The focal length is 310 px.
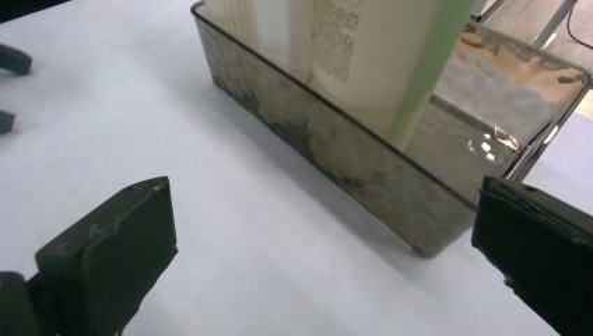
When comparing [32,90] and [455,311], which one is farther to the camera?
[32,90]

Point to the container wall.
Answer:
(336, 160)

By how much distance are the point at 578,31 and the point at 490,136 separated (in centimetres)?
175.8

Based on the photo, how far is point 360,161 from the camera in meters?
0.194

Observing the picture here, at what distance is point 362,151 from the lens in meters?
0.186

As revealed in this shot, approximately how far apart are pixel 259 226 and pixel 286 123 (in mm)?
82

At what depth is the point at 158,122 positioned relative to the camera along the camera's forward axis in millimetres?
280

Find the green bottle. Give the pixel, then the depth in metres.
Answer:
(421, 84), 0.165 metres

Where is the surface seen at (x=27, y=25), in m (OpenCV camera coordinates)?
(-0.325, -0.171, 0.366)

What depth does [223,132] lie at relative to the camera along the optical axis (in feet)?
0.895

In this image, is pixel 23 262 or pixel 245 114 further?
pixel 245 114

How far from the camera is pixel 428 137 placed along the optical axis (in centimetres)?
26.8

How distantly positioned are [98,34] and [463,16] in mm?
391

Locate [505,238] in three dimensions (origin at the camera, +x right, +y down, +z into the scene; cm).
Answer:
(5.4, 1.8, 7.7)

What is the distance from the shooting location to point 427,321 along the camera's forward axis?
18.7 cm

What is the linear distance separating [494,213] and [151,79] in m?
0.326

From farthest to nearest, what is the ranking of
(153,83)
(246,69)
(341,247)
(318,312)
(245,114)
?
(153,83) → (245,114) → (246,69) → (341,247) → (318,312)

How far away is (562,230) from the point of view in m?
0.063

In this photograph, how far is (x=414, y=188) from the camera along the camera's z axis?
17.0 centimetres
